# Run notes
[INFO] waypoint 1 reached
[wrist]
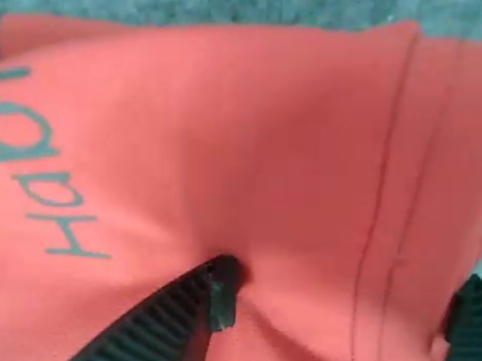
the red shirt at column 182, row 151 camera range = 11 centimetres
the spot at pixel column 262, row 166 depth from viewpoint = 11 centimetres
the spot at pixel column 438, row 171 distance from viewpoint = 10 centimetres
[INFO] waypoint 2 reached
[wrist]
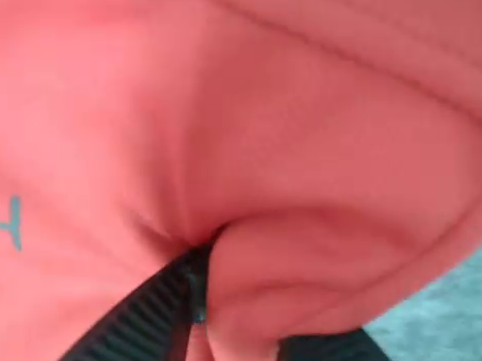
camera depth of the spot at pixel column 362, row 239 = 11 centimetres
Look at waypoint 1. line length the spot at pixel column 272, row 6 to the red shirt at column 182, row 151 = 4 centimetres
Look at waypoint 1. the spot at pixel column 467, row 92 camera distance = 9 centimetres
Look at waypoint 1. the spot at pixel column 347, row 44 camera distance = 9 centimetres
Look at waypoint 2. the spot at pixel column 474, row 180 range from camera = 10 centimetres
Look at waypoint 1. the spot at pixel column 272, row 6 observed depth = 10 centimetres
